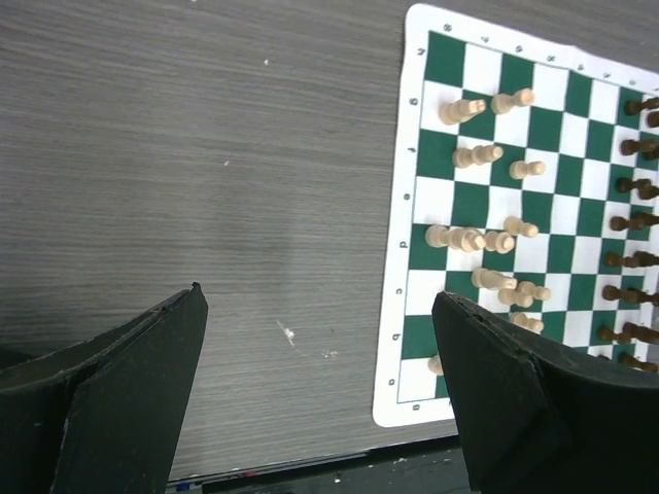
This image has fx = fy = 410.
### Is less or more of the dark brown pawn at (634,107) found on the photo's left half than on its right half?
Less

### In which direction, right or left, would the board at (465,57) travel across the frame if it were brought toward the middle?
Left

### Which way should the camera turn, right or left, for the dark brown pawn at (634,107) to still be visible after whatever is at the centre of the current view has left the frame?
Right

